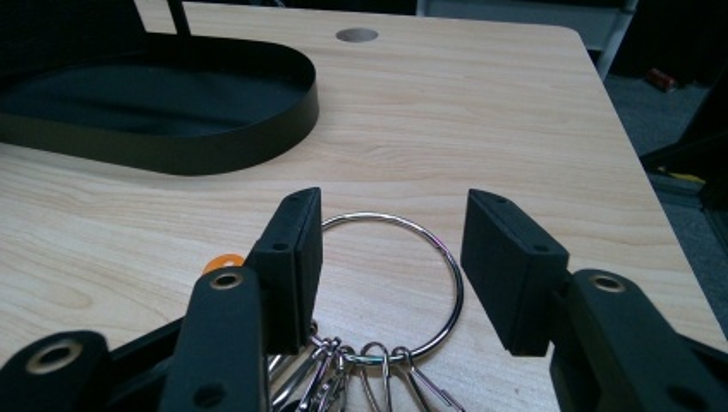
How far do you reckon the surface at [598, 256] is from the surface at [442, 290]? It comes to 85 millimeters.
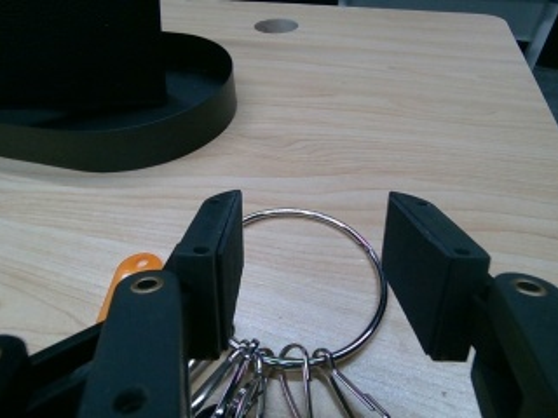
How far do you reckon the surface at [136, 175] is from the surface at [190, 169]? It comes to 33 millimeters.
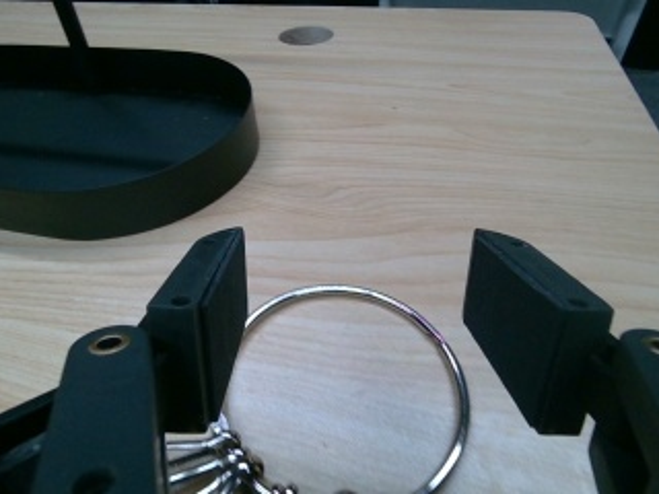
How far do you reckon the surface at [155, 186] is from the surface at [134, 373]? It comes to 160 millimeters.
